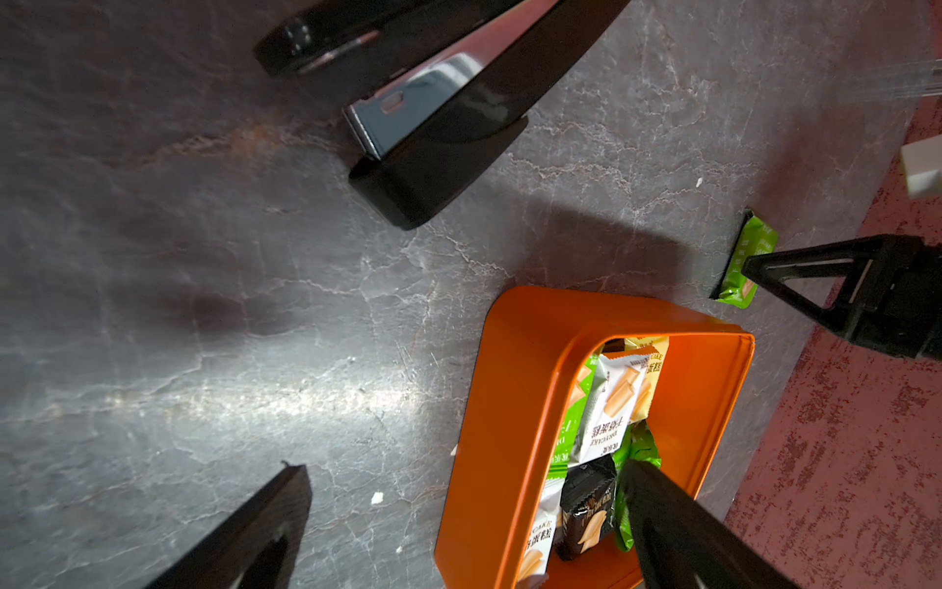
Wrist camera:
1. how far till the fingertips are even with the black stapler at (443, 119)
I'd say 59 millimeters.
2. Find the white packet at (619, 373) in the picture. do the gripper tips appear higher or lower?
The gripper tips are lower in the picture.
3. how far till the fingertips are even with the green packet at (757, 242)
I'd say 211 millimeters.
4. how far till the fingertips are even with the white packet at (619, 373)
I'd say 89 millimeters.
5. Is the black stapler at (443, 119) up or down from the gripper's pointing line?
It's up in the gripper's frame.
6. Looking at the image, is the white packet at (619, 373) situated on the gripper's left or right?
Easy: right.
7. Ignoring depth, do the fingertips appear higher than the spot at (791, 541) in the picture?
Yes.
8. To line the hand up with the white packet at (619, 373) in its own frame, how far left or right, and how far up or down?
You'd move 88 millimeters right and 38 millimeters down.
